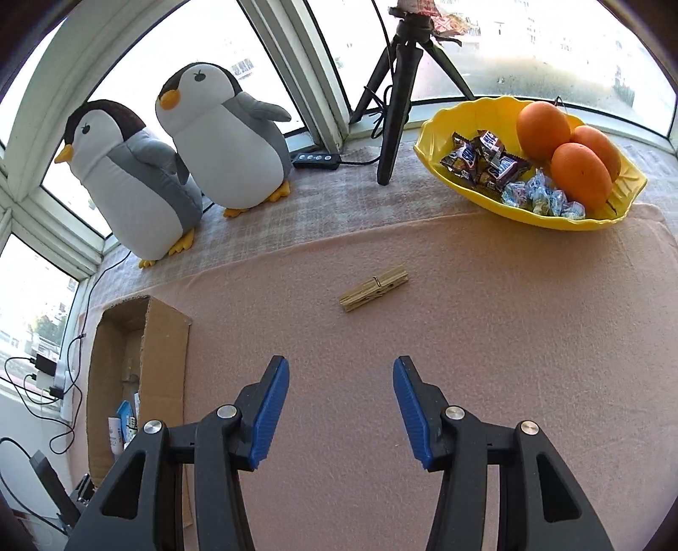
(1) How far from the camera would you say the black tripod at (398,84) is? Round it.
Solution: 18cm
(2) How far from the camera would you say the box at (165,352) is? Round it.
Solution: 22cm
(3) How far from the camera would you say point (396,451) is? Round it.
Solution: 16cm
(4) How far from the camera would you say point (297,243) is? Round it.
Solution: 27cm
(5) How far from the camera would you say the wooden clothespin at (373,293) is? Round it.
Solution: 21cm
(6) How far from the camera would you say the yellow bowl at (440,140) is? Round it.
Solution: 23cm
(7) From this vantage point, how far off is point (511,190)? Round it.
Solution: 19cm
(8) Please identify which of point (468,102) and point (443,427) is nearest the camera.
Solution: Point (443,427)
